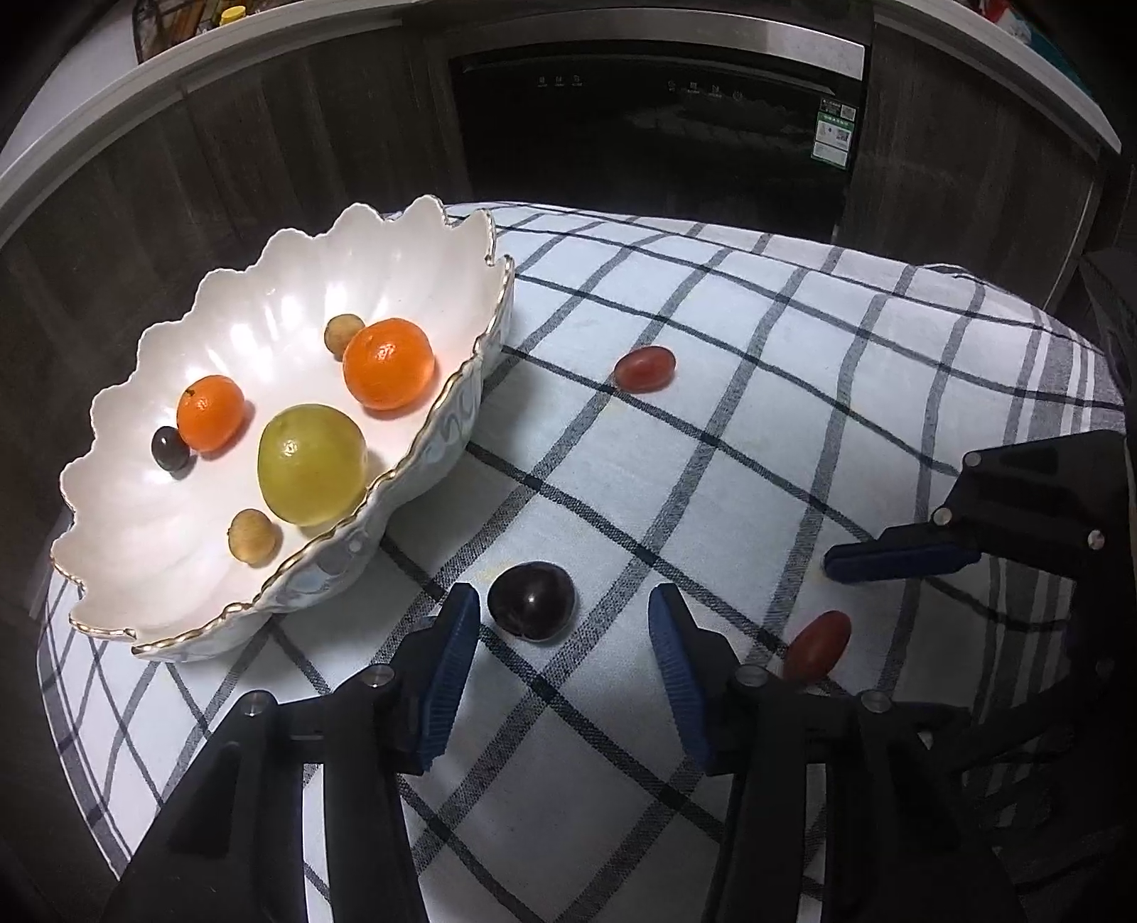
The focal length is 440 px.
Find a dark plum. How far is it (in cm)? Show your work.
Location: (531, 602)
Edge pixels: (494, 581), (572, 618)
Size in pixels = √((572 - 494)² + (618 - 581)²) = 86 px
Real size ≈ 2.7 cm
Depth = focal length × real size / size in pixels = 440 × 2.7 / 86 = 13.8 cm
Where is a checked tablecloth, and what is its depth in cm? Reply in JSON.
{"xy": [711, 441], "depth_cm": 18.0}
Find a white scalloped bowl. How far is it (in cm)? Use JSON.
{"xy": [399, 235], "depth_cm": 22.6}
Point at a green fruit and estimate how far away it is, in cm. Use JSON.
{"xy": [313, 475], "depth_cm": 13.9}
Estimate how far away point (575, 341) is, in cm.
22.3
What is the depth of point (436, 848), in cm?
10.1
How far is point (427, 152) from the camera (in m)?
0.551
